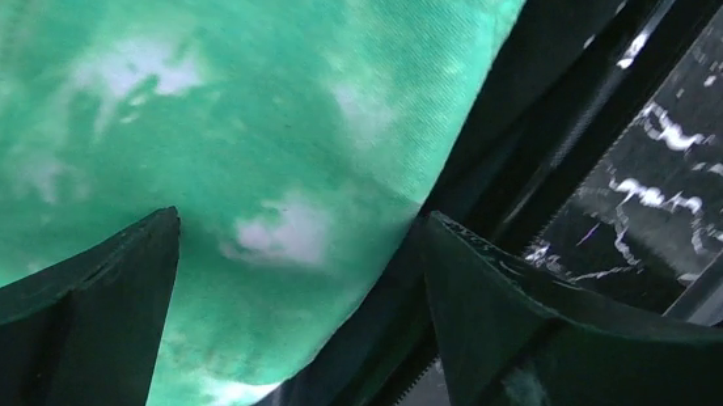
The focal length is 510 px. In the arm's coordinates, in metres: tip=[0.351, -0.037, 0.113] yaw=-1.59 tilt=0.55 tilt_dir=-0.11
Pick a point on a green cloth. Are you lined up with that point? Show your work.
Green cloth: at (212, 63)
Spot straight below the gripper: (299, 225)
Offset right in the image ~ -0.022 m
Offset up in the image ~ 0.047 m
Image right, in the arm's axes = (cos(yaw), sin(yaw)) = (cos(-1.59), sin(-1.59)) = (-0.019, -1.000)
Image up, in the arm's axes = (-sin(yaw), cos(yaw)) = (1.000, -0.019)
Move = offset right * image right + offset up * image up = -0.022 * (-0.019, -1.000) + 0.047 * (1.000, -0.019) = (0.047, 0.021) m
New position = tip + move = (0.351, -0.037) + (0.047, 0.021) = (0.398, -0.016) m
Distance to move = sqrt(0.047**2 + 0.021**2) = 0.051 m
Lined up (within 0.02 m)? 0.051 >= 0.02, so no
